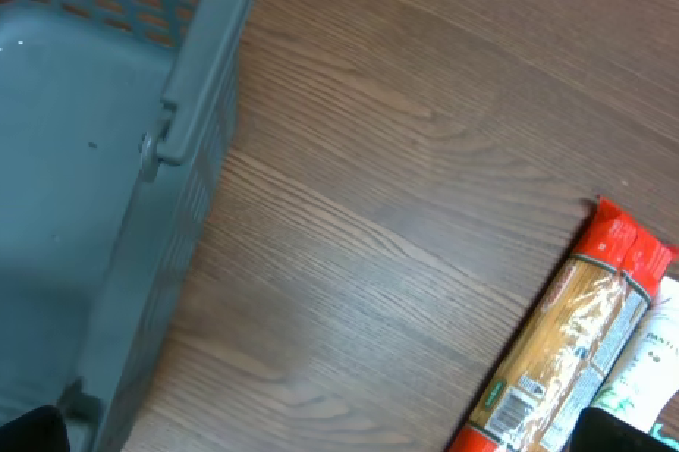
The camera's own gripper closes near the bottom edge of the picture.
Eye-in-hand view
| the pasta pack near [566, 360] horizontal side vs hand | right |
| the pasta pack near [566, 360] axial distance ahead of gripper | 260 mm |
